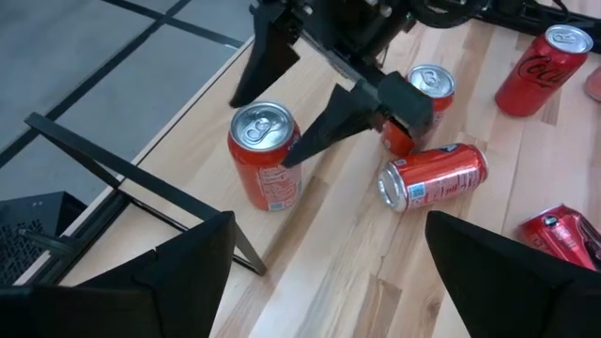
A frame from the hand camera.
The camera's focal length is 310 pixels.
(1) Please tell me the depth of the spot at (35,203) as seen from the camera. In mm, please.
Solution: I'd say 695 mm.
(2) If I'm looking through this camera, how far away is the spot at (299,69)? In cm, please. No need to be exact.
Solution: That's 48 cm.
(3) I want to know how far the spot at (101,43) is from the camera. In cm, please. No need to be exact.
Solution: I'd say 177 cm.
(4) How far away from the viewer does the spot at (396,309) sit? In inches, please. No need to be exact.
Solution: I'd say 13 in.
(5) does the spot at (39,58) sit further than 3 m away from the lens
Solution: no
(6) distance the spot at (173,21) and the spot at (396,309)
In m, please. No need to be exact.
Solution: About 2.13 m.
